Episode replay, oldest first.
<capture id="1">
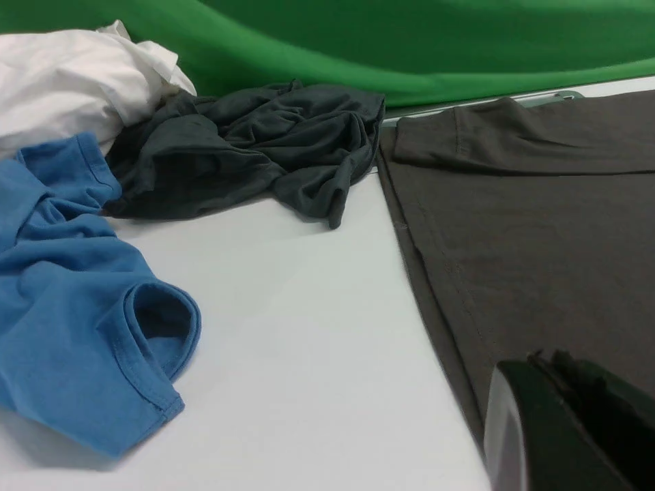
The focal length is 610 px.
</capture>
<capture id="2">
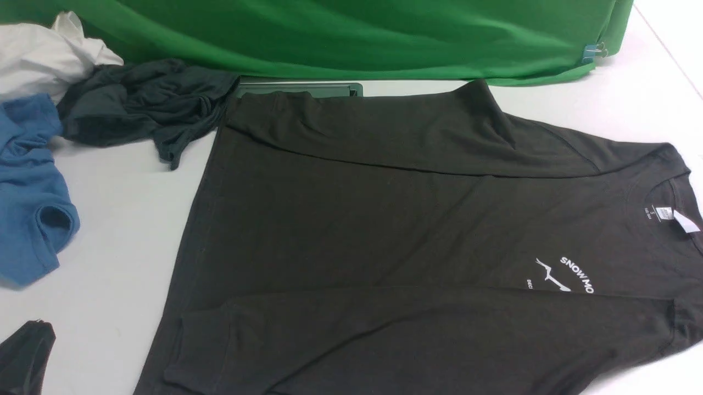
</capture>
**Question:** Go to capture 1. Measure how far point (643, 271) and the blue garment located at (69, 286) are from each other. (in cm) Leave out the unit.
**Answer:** 34.5

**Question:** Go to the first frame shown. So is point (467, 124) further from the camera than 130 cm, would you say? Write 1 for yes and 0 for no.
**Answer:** 0

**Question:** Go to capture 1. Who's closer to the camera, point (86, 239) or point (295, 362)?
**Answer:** point (295, 362)

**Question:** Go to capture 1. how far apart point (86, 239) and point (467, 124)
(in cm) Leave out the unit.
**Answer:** 35.6

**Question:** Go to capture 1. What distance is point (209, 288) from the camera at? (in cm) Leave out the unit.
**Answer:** 41.9

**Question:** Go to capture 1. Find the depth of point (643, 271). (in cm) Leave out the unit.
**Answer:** 38.7

